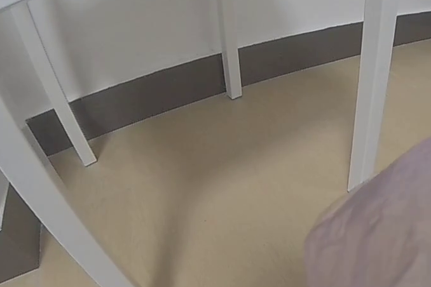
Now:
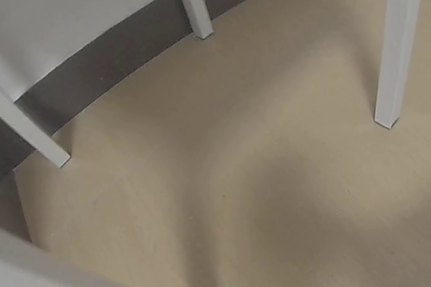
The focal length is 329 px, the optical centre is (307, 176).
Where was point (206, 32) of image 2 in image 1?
[236, 94]
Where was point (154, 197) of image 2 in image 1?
[151, 208]
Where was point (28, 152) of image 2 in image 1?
[66, 146]
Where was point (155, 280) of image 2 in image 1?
[127, 269]
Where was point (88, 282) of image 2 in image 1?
[75, 207]
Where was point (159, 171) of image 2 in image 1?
[162, 189]
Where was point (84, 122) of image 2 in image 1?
[117, 138]
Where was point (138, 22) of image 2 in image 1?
[183, 72]
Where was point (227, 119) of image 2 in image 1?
[229, 164]
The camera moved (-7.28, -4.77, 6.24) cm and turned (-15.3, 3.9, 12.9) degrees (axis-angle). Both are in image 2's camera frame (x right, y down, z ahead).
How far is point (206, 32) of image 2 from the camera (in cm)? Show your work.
Same point in image 1: (236, 94)
Lens distortion: too large to triangulate
Depth by eye ~ 54.9 cm
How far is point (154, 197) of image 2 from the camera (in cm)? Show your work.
Same point in image 1: (151, 208)
Lens distortion: too large to triangulate
Depth by eye ~ 40.3 cm
